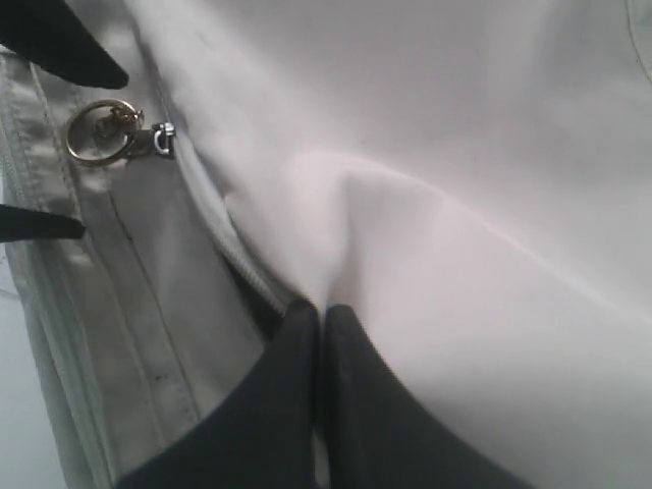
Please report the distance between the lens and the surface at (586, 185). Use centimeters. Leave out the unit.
22.8

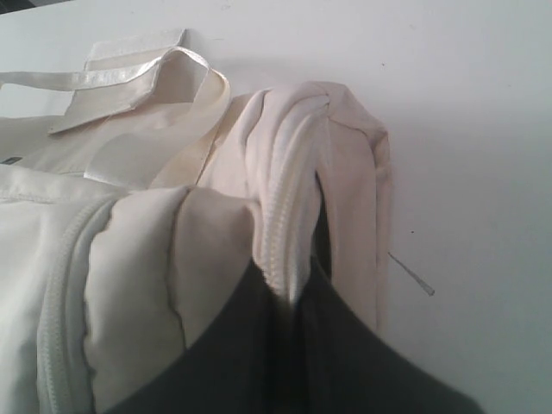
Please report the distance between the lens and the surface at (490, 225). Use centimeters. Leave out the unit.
27.3

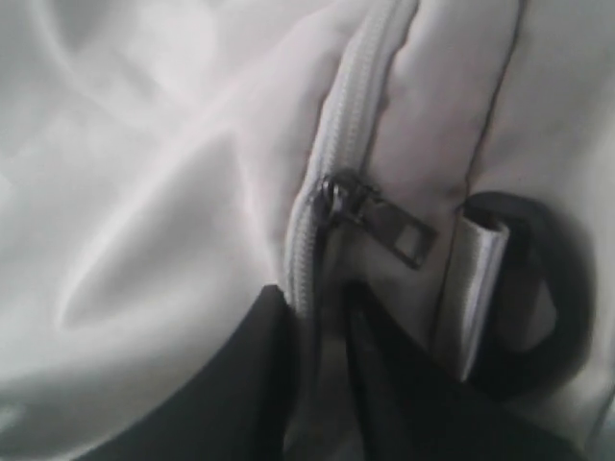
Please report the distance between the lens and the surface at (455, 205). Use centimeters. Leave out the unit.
12.3

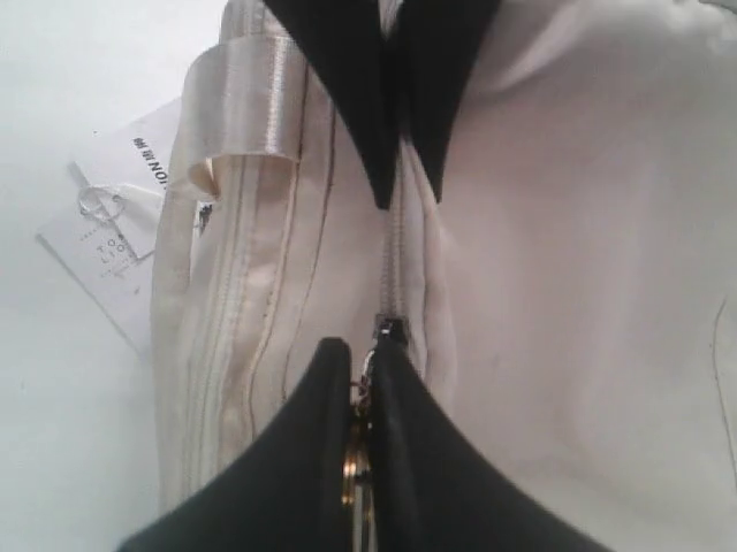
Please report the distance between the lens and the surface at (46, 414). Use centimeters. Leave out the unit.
29.1

